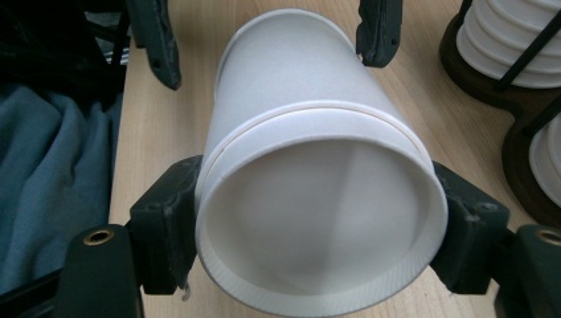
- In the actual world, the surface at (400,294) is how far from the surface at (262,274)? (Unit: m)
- approximately 0.122 m
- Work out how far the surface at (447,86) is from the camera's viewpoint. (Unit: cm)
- approximately 22.0 cm
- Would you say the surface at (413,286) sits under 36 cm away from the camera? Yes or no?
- yes
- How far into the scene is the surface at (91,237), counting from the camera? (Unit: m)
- approximately 0.064 m
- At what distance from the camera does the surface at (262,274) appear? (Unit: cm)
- approximately 8.0 cm
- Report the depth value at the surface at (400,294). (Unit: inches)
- approximately 6.5 in
